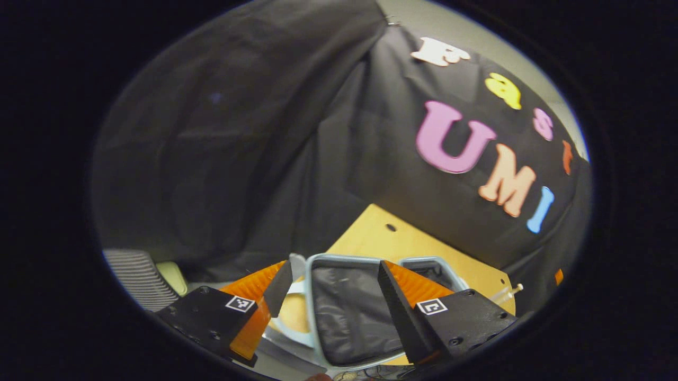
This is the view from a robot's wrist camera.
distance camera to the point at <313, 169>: 816 mm
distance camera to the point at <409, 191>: 711 mm
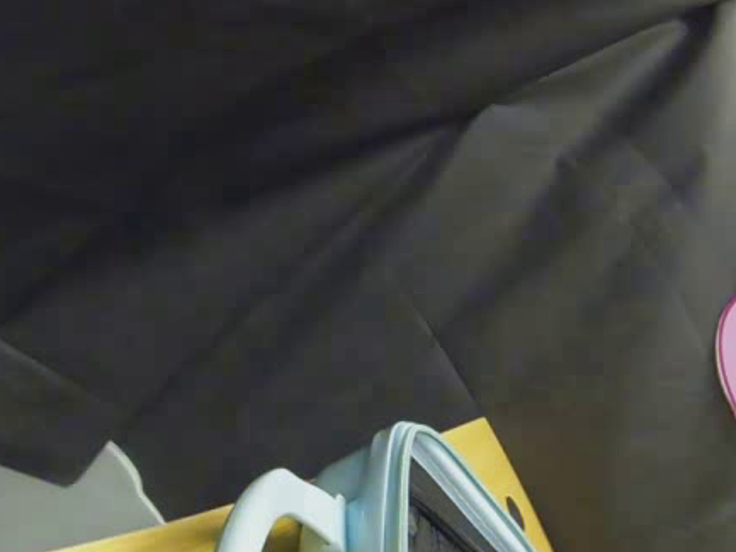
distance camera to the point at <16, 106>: 357 mm
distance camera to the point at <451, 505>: 258 mm
